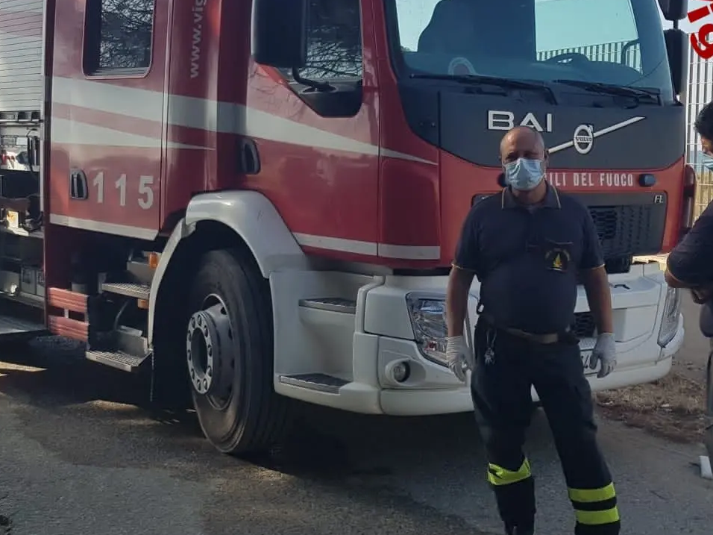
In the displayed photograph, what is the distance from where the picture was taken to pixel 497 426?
4.94 m

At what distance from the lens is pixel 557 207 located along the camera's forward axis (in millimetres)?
4912

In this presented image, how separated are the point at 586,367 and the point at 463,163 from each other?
1180mm

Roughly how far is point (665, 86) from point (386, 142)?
1889mm

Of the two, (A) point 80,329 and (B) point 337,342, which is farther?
(A) point 80,329

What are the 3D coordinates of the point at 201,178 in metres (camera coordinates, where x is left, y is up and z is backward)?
(0.86, 0.49, -6.66)

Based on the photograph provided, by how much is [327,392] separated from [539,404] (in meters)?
1.15

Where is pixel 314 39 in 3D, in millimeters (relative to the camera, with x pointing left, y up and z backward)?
(209, 1121, -5951)

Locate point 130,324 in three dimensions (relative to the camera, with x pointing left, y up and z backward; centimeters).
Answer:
(142, -36, -755)

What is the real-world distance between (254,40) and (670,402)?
13.3ft

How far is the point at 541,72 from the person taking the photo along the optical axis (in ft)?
19.9

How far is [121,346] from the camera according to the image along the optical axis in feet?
24.8

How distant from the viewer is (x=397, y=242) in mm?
5641

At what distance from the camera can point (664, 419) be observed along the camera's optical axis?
7848 millimetres

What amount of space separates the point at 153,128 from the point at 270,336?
59.6 inches

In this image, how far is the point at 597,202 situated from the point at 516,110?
0.70 metres

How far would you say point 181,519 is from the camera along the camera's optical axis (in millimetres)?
5529

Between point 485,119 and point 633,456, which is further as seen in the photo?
point 633,456

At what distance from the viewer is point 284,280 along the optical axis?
6.06 meters

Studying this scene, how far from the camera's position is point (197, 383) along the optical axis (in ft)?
21.6
